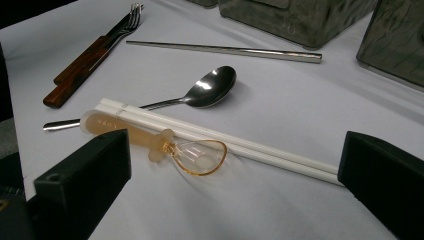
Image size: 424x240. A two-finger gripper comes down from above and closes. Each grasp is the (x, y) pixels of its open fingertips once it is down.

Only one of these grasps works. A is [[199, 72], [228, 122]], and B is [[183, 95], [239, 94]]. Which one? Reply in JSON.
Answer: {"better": "A", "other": "slips"}

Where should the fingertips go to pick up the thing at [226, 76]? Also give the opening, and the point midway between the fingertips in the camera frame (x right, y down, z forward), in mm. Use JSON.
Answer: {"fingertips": [[207, 69], [224, 123]], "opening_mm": 72, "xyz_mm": [2, -23, 188]}

